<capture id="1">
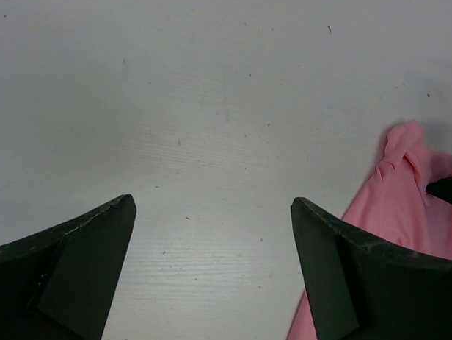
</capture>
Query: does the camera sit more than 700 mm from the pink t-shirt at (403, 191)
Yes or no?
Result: no
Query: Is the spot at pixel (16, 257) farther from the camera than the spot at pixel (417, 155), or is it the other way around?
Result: the spot at pixel (417, 155)
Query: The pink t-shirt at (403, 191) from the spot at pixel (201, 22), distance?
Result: 366 mm
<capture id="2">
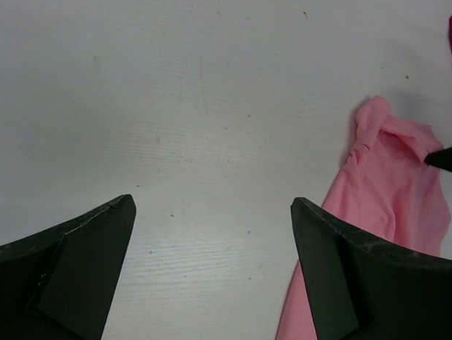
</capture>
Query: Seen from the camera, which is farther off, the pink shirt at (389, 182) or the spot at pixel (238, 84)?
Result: the pink shirt at (389, 182)
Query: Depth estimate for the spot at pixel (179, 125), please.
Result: 312 mm
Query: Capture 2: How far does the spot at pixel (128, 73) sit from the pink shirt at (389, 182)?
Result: 392 mm
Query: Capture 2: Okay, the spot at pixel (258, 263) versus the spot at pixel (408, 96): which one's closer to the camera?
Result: the spot at pixel (258, 263)
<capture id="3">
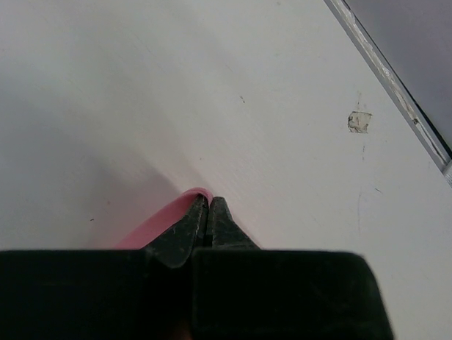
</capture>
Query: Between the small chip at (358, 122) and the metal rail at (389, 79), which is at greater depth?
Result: the metal rail
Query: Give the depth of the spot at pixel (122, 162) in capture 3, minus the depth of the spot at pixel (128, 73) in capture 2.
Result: -105 mm
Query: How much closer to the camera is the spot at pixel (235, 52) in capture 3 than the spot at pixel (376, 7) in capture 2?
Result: 212 mm
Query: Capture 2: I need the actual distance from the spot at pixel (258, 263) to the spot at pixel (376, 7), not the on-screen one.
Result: 415 mm
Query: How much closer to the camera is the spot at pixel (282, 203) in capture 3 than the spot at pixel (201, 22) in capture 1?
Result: 85 mm
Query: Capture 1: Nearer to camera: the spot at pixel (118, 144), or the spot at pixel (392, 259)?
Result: the spot at pixel (392, 259)
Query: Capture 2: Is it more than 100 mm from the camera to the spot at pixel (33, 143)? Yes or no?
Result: yes
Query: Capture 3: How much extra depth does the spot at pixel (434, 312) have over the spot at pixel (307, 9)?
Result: 60 mm
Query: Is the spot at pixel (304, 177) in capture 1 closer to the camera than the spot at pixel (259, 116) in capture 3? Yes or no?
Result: no
